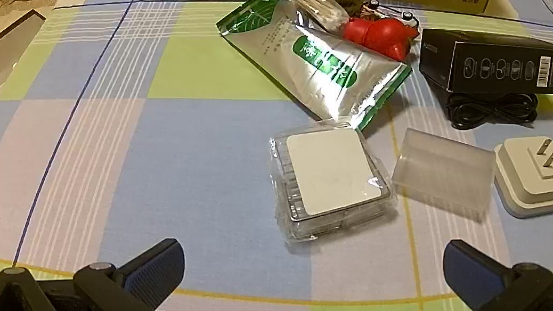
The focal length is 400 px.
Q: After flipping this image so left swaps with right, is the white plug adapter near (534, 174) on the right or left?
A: left
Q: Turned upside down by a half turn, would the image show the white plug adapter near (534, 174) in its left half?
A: yes
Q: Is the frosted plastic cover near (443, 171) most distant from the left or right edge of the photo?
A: left
